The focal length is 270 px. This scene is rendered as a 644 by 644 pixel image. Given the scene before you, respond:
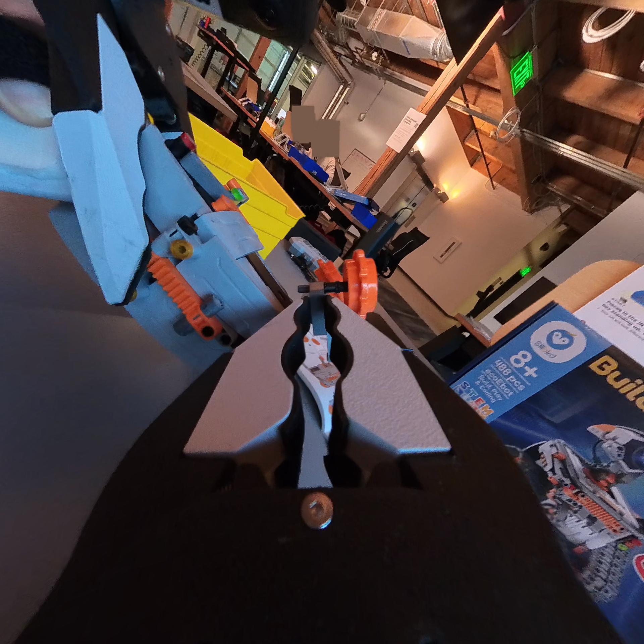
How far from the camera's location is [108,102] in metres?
0.096

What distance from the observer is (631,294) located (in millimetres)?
365

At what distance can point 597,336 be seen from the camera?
27.7cm

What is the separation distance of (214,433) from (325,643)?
0.045 metres

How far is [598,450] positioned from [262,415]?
0.361 meters

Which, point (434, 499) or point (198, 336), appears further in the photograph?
point (198, 336)

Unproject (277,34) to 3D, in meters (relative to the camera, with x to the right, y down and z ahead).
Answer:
(-0.024, -0.156, 0.146)

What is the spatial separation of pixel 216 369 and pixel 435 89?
4.060m

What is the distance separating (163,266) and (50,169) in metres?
0.048

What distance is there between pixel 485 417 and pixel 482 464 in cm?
32.7

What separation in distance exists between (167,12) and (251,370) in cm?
24.7

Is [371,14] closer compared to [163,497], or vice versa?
[163,497]

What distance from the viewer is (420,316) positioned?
4873 millimetres

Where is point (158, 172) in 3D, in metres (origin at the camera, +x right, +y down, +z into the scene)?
(-0.069, -0.063, 0.115)

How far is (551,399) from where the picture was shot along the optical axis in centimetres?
29.3

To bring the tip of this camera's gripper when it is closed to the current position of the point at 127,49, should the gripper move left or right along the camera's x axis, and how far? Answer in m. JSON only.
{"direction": "left", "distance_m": 0.082}

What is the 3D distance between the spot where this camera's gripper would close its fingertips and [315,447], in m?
0.148

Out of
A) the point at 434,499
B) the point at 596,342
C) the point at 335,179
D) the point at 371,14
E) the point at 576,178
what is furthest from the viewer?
the point at 576,178

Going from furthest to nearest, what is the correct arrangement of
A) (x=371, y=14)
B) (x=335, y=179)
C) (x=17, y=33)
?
(x=371, y=14), (x=335, y=179), (x=17, y=33)

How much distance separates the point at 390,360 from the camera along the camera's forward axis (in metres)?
0.091

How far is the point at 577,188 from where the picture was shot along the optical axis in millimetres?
4947

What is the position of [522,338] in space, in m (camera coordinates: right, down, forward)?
(0.236, 0.020, 0.318)

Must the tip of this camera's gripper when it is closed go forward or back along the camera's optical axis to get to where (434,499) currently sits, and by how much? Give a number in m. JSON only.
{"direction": "back", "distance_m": 0.102}

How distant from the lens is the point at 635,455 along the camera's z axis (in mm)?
249

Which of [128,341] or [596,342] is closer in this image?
[128,341]

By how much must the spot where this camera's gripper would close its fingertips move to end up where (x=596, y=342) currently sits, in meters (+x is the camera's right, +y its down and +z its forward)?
(0.282, 0.034, 0.123)

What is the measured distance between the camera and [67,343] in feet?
0.558
